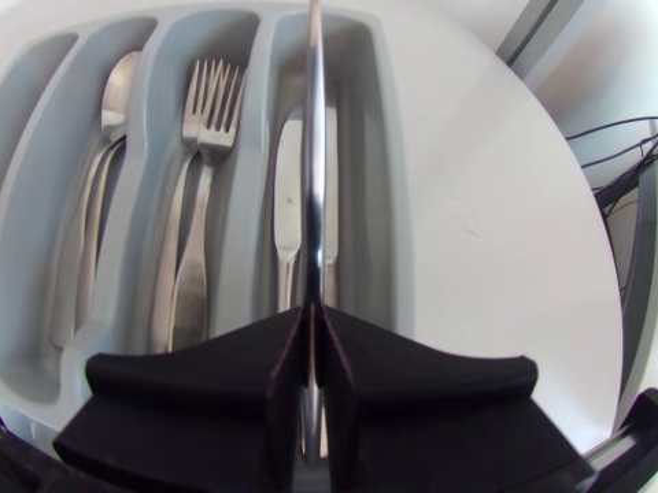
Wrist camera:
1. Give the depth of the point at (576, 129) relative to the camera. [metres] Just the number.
0.533
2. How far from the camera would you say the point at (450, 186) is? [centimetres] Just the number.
19.3
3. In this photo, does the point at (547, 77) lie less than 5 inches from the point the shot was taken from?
no
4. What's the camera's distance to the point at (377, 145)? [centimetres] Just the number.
13.7
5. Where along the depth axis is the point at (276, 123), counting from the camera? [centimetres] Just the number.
17.8
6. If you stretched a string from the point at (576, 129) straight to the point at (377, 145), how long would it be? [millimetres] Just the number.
734
